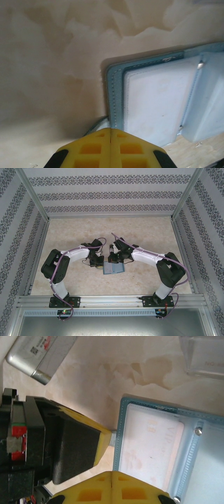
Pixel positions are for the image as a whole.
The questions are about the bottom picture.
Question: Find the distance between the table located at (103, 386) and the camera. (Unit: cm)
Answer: 17.6 centimeters

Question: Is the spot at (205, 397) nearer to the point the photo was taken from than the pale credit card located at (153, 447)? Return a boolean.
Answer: True

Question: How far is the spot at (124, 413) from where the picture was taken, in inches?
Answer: 6.4 inches

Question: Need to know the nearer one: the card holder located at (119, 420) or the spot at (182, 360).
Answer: The spot at (182, 360)

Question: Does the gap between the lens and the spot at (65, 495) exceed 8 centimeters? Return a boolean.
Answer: False

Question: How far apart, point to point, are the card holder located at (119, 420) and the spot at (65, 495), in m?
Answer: 0.112 meters

